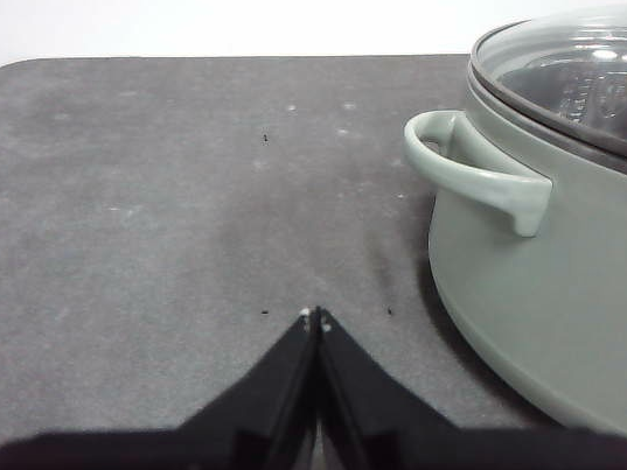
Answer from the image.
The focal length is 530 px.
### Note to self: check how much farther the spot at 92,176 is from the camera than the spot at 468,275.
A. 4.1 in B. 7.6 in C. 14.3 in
B

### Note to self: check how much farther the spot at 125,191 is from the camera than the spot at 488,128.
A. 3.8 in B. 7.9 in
B

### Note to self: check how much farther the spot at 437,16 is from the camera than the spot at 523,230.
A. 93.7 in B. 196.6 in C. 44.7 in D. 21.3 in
D

